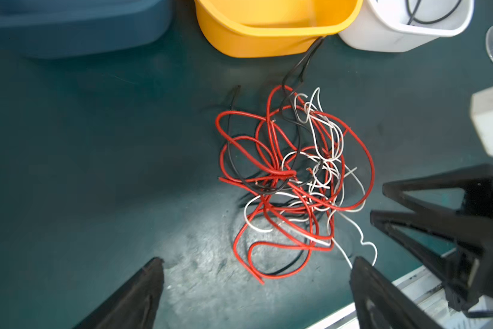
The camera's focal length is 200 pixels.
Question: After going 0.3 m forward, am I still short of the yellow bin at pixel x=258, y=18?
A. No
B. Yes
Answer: A. No

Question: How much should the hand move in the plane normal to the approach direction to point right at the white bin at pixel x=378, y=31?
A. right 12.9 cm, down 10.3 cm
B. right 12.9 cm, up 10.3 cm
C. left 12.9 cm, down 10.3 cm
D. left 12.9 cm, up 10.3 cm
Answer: B. right 12.9 cm, up 10.3 cm

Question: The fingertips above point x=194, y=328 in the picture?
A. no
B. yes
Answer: B. yes

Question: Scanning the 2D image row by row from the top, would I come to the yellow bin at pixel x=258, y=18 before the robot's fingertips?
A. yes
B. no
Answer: A. yes

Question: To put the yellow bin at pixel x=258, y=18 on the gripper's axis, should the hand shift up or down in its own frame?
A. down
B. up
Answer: B. up

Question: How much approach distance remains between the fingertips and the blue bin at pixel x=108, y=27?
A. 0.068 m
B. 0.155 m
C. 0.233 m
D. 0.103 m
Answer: D. 0.103 m

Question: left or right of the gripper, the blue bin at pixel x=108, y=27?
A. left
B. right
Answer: A. left

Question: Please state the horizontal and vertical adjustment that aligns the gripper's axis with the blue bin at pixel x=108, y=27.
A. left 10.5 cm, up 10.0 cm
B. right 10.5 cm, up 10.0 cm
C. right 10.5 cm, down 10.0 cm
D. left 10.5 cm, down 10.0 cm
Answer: A. left 10.5 cm, up 10.0 cm

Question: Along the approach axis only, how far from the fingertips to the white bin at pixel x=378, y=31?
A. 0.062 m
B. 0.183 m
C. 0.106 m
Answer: B. 0.183 m

